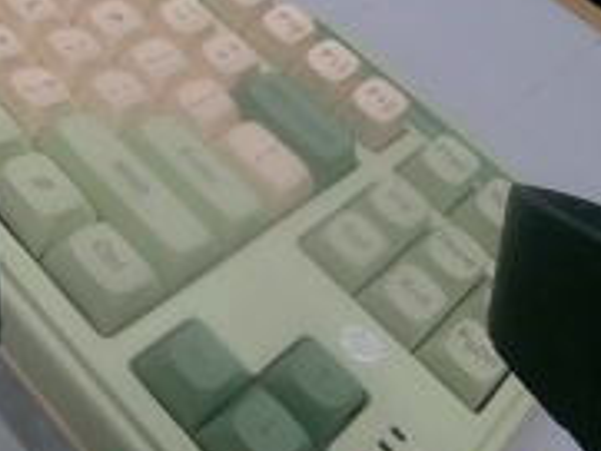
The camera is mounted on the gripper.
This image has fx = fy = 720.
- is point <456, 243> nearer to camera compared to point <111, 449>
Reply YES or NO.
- NO
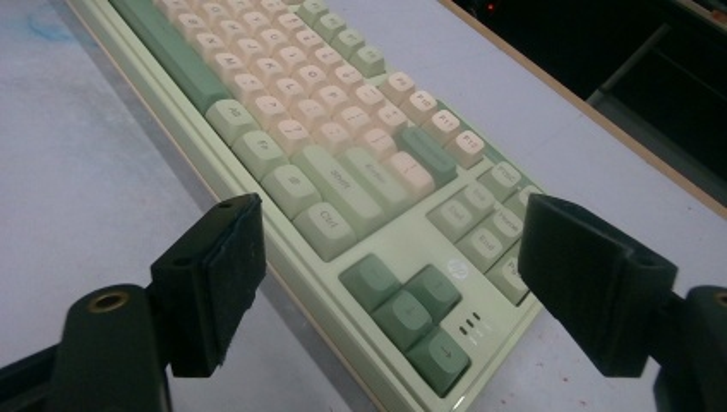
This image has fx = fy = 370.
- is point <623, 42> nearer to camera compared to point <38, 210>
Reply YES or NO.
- NO
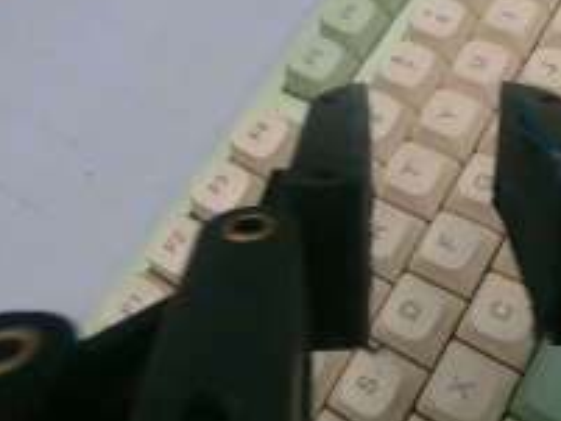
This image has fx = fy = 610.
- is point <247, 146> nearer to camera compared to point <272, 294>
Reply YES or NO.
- NO
